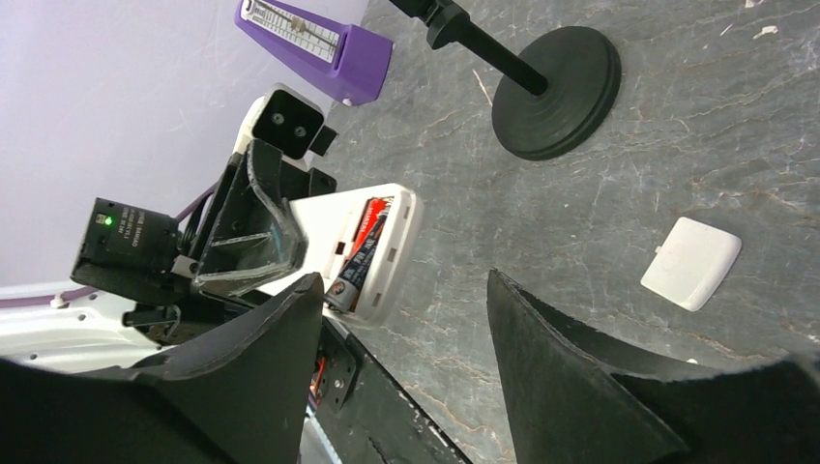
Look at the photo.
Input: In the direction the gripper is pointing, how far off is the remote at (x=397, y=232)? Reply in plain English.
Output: The approach-axis offset between the TCP and the remote at (x=397, y=232) is 1.3 centimeters.
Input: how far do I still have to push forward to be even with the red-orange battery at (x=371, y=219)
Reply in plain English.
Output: The forward offset of the red-orange battery at (x=371, y=219) from the gripper's fingertips along the approach axis is 2.5 centimeters.
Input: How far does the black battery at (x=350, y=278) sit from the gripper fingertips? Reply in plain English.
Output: The straight-line distance between the gripper tips and the black battery at (x=350, y=278) is 2.0 centimeters.
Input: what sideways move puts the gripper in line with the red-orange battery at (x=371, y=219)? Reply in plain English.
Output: To line the gripper up with the red-orange battery at (x=371, y=219), it needs to move 1.2 centimeters to the left.
